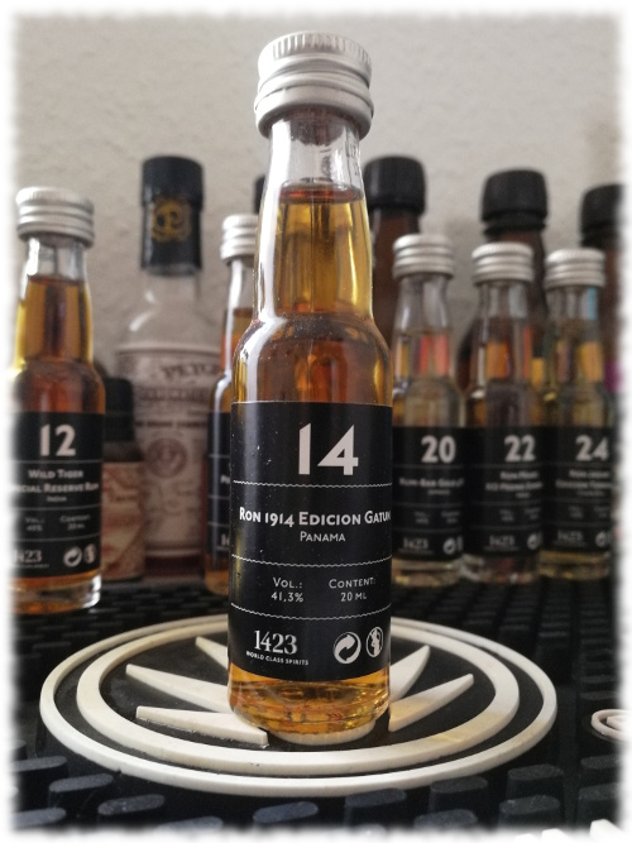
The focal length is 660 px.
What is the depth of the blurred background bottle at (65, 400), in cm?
16.7
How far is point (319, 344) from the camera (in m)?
0.092
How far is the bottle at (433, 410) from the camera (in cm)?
20.0
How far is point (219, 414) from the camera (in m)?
0.172
